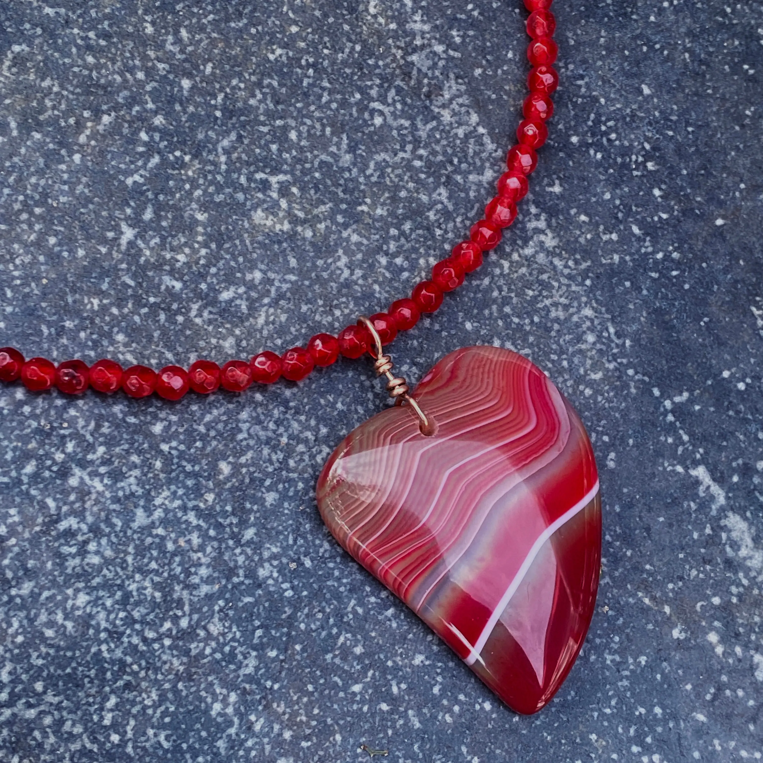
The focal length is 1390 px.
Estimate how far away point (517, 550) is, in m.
0.18
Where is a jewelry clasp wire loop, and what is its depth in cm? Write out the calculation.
Position in the image: (396, 381)
Edges: (359, 317), (430, 436)
Size in pixels = sqrt((430 - 359)^2 + (436 - 317)^2) = 139 px
Real size: about 1.8 cm
Depth = focal length * real size / size in pixels = 1390 * 1.8 / 139 = 18.0 cm
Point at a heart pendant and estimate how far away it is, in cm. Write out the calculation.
Position in the image: (478, 518)
Edges: (426, 375), (545, 701)
Size in pixels = sqrt((545 - 426)^2 + (701 - 375)^2) = 347 px
Real size: about 4.5 cm
Depth = focal length * real size / size in pixels = 1390 * 4.5 / 347 = 18.0 cm
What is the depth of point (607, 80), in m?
0.21
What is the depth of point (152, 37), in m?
0.20
